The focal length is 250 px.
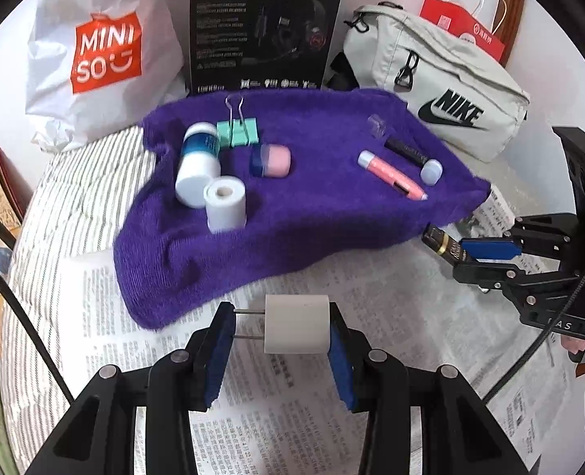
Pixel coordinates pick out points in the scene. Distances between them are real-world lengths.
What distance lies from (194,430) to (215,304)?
8.3 centimetres

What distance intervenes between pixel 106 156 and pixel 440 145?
417 millimetres

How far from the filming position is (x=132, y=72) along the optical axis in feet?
0.608

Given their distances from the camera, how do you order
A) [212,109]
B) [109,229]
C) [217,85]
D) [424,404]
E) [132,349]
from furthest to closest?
[217,85], [212,109], [109,229], [132,349], [424,404]

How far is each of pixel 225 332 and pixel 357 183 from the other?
18.7 cm

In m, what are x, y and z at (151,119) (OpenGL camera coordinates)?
(-0.126, 0.110, -0.182)

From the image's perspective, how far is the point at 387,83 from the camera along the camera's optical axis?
31.2 centimetres

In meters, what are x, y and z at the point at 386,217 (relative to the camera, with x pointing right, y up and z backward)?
(0.068, 0.015, -0.171)

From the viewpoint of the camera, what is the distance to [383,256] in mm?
193

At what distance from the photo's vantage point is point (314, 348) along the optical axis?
0.097 m

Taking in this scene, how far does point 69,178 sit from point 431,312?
1.280 feet

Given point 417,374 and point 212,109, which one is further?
point 212,109

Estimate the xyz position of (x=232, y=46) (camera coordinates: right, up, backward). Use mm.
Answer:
(-77, 267, -263)

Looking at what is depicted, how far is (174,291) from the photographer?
13.3cm

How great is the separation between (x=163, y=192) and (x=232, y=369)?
124 millimetres

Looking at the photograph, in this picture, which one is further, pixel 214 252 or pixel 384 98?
pixel 384 98

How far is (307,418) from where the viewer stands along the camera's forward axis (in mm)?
115

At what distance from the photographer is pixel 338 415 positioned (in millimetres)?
117

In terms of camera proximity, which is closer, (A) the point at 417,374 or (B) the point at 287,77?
(A) the point at 417,374

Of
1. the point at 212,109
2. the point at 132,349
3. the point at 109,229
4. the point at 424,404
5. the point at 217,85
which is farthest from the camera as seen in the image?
the point at 217,85

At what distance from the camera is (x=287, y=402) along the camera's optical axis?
120mm

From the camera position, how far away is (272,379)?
5.04 inches

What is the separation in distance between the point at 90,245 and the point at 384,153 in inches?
12.67
